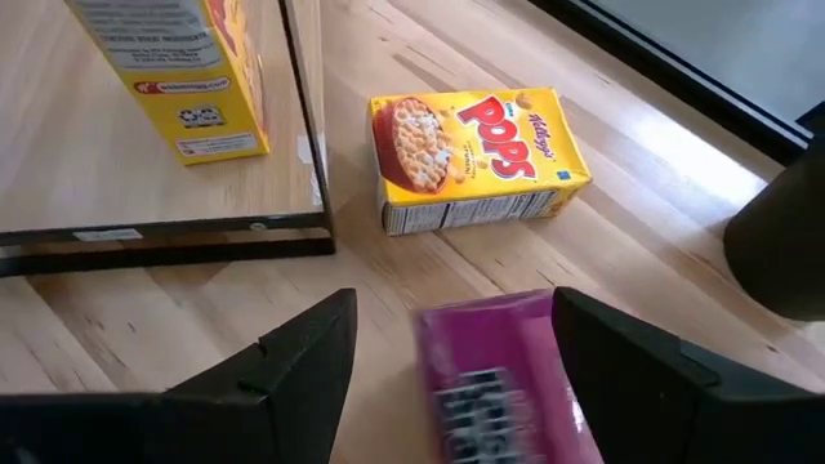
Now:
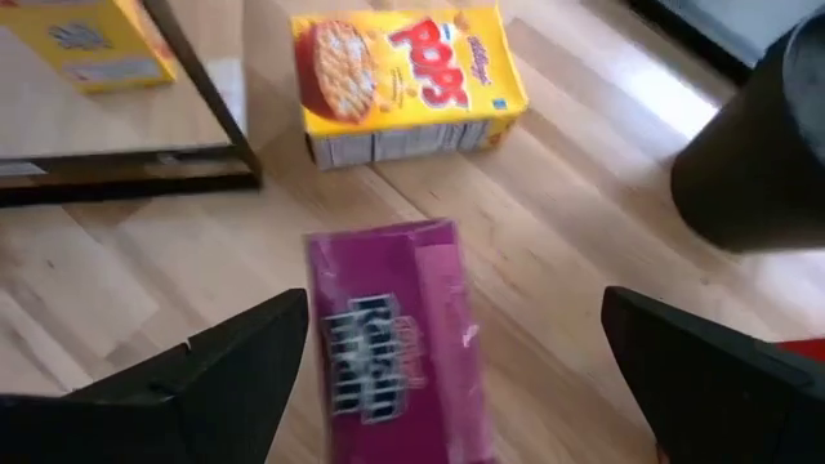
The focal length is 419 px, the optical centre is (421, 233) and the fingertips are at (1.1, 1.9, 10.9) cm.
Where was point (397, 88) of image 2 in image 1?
[469, 160]
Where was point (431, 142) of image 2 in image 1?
[498, 210]
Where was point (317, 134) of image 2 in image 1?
[397, 204]
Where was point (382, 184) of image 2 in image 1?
[447, 250]
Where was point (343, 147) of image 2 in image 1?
[418, 216]
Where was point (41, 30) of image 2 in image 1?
[172, 112]
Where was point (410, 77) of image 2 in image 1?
[480, 151]
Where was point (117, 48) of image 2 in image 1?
[229, 126]
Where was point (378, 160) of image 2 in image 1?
[445, 227]
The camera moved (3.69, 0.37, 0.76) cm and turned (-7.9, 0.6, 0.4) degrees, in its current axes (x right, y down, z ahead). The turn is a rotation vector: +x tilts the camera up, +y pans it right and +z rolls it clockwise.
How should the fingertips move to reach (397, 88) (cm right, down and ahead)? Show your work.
In image 1: (469, 160)
Lens distortion: small
With the camera's turn undone = (469, 160) rotated by (7.9, -0.6, -0.4) degrees = (465, 98)
Parallax in x = 465 - 397 = 68 px
Pixels from centre = 465 - 421 = 44 px
Depth = (focal length * move right - pixels from centre * move ahead) / parallax = (419 * 3.69 - 44 * 0.76) / 68 = (1546.11 - 33.44) / 68 = 1512.67 / 68 = 22.2 cm
Right of the camera = (x - centre x) * depth / focal length = (397 - 421) * 22.2 / 419 = -1.3 cm
Down from the camera = (y - centre y) * depth / focal length = (88 - 233) * 22.2 / 419 = -7.7 cm
From the fingertips = (right, down, depth) - fingertips = (-1.3, -7.7, 22.2) - (1.1, 1.9, 10.9) = (-2.4, -9.6, 11.3) cm
Would closing now pinch that exact spot? no
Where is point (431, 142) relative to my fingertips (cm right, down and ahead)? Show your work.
In image 1: (498, 210)
Lens distortion: small
With the camera's turn undone = (498, 210) rotated by (7.9, -0.6, -0.4) degrees = (494, 151)
Parallax in x = 494 - 431 = 63 px
Pixels from centre = 494 - 421 = 73 px
Depth = (focal length * move right - pixels from centre * move ahead) / parallax = (419 * 3.69 - 73 * 0.76) / 63 = (1546.11 - 55.48) / 63 = 1490.63 / 63 = 23.7 cm
Right of the camera = (x - centre x) * depth / focal length = (431 - 421) * 23.7 / 419 = 0.6 cm
Down from the camera = (y - centre y) * depth / focal length = (142 - 233) * 23.7 / 419 = -5.1 cm
From the fingertips = (right, down, depth) - fingertips = (0.6, -5.1, 23.7) - (1.1, 1.9, 10.9) = (-0.5, -7.0, 12.8) cm
Would closing now pinch that exact spot? no
